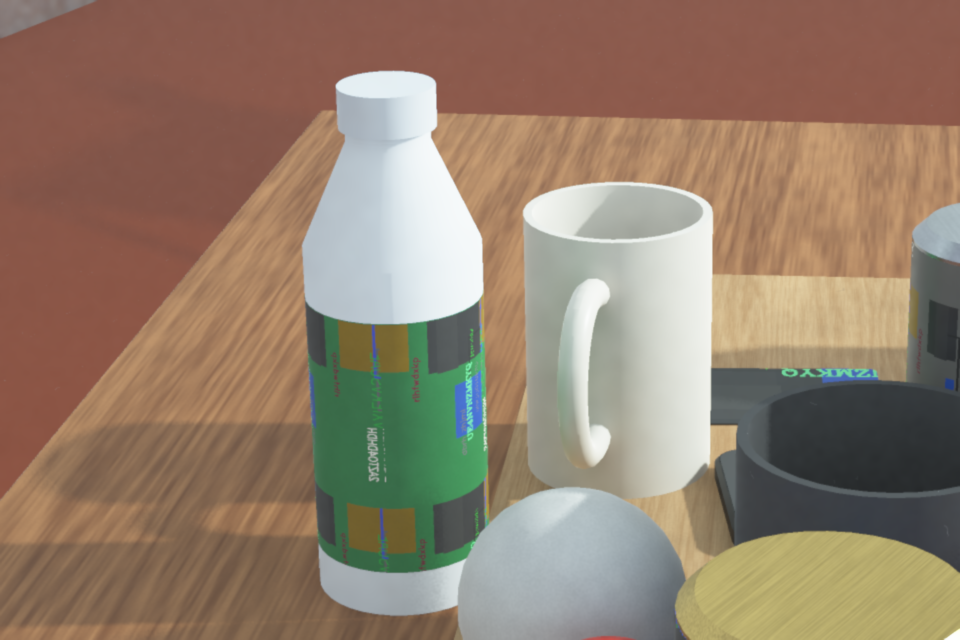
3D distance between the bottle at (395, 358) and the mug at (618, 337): 11.2 centimeters
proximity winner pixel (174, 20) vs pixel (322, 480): pixel (322, 480)
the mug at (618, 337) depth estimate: 80.5 centimeters
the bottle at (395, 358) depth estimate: 72.0 centimeters
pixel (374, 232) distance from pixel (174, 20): 361.2 centimeters
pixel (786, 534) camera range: 52.6 centimeters
